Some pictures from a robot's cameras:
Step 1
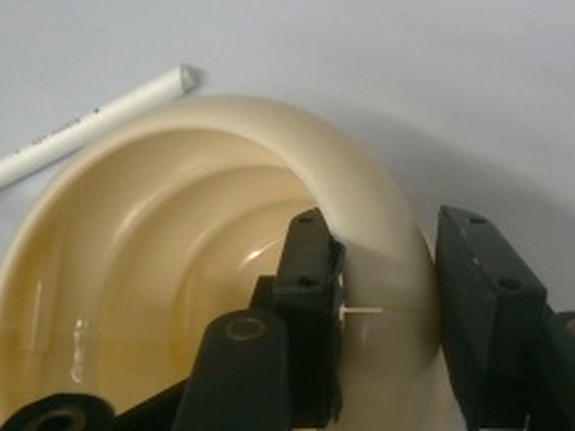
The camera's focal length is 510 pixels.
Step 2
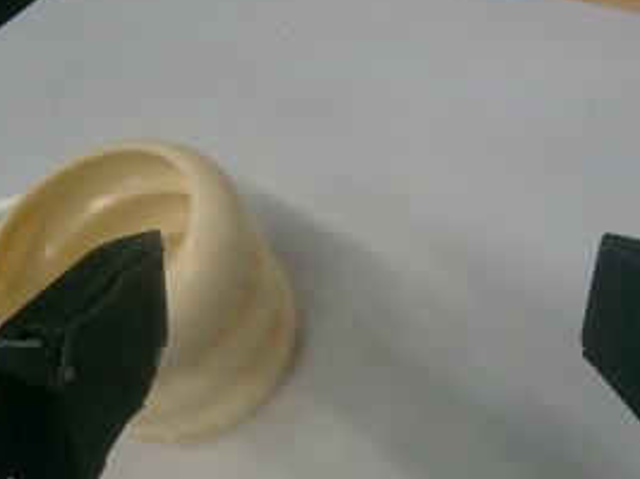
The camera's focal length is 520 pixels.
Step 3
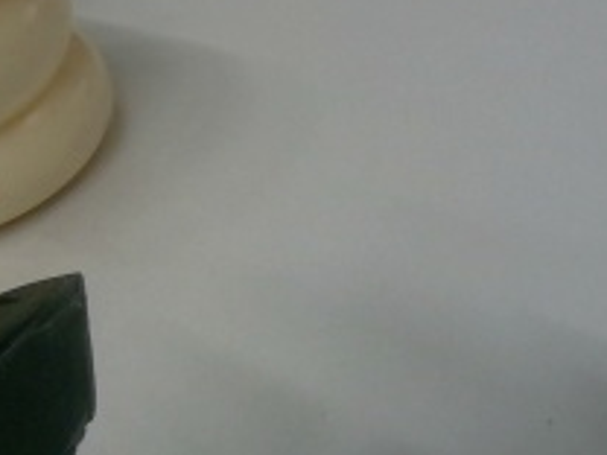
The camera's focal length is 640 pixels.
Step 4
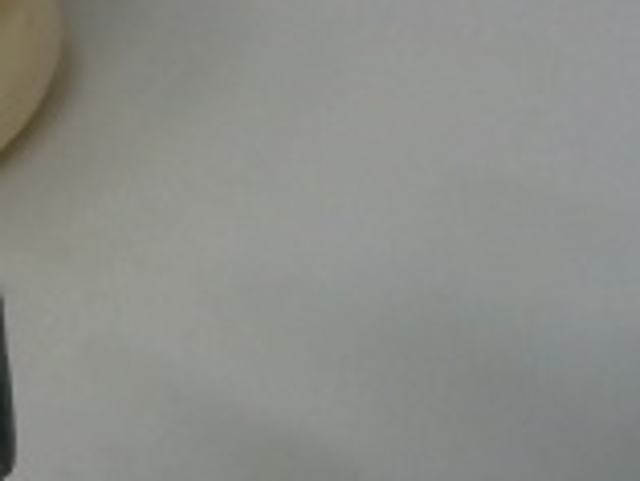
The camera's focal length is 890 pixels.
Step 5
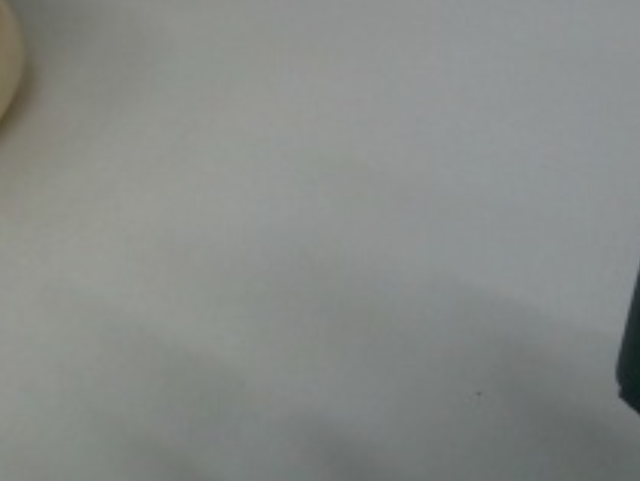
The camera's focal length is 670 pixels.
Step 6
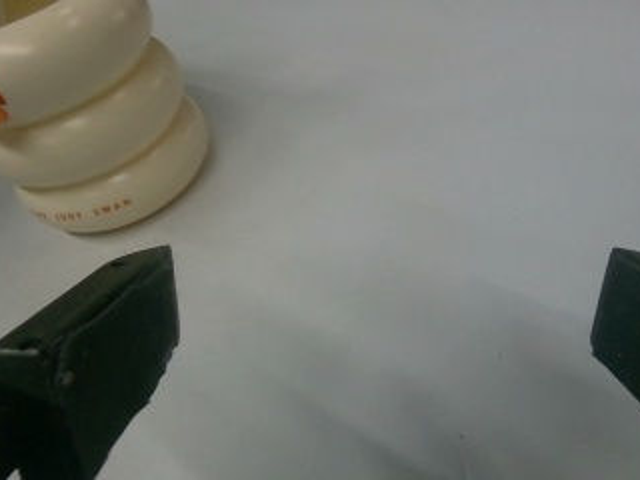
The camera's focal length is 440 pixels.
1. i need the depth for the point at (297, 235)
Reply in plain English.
The image puts the point at (297, 235) at a depth of 199 mm.
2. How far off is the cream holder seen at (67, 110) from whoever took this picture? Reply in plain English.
The cream holder seen at (67, 110) is at a depth of 176 mm.
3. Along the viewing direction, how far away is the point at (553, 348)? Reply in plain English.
The point at (553, 348) lies at roughly 142 mm from the camera.
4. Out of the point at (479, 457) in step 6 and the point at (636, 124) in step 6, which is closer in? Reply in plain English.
From the camera's viewpoint, the closer of the point at (479, 457) in step 6 and the point at (636, 124) in step 6 is the point at (479, 457) in step 6.
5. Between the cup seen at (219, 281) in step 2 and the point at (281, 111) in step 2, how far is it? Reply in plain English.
The actual distance between the point at (281, 111) in step 2 and the cup seen at (219, 281) in step 2 is close to 195 mm.
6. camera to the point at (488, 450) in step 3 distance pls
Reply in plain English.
The distance between the lens and the point at (488, 450) in step 3 is 138 mm.
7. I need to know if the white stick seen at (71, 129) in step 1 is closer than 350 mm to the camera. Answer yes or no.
yes
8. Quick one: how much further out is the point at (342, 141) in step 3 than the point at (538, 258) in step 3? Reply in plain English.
The depth offset of the point at (342, 141) in step 3 relative to the point at (538, 258) in step 3 is 47 mm.
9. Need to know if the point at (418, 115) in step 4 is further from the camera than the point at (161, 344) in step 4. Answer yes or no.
yes
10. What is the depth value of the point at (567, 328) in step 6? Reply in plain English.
The camera sees the point at (567, 328) in step 6 at a depth of 145 mm.
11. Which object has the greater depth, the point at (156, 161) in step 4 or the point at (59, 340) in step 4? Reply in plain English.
When the point at (156, 161) in step 4 and the point at (59, 340) in step 4 are compared by camera distance, the farther is the point at (156, 161) in step 4.
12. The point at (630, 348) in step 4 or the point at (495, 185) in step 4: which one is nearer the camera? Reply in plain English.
Depth-wise, of the point at (630, 348) in step 4 and the point at (495, 185) in step 4, the nearer is the point at (630, 348) in step 4.
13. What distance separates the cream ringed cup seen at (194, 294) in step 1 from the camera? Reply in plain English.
The distance from the camera to the cream ringed cup seen at (194, 294) in step 1 is 163 mm.
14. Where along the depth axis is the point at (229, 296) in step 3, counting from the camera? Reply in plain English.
The depth of the point at (229, 296) in step 3 is 182 mm.
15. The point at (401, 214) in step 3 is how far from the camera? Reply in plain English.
The point at (401, 214) in step 3 is at a depth of 189 mm.
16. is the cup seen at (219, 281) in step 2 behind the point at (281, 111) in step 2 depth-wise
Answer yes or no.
no
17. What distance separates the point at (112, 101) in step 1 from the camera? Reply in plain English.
The point at (112, 101) in step 1 lies at roughly 244 mm from the camera.
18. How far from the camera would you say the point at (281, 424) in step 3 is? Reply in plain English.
The depth at the point at (281, 424) in step 3 is 153 mm.
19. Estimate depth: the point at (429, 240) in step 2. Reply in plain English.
The point at (429, 240) in step 2 appears at a camera distance of 263 mm.
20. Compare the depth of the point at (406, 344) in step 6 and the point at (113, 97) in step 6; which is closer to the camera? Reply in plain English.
Between the point at (406, 344) in step 6 and the point at (113, 97) in step 6, the one that comes first in depth is the point at (406, 344) in step 6.
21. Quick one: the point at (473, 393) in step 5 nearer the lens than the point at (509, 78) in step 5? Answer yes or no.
yes
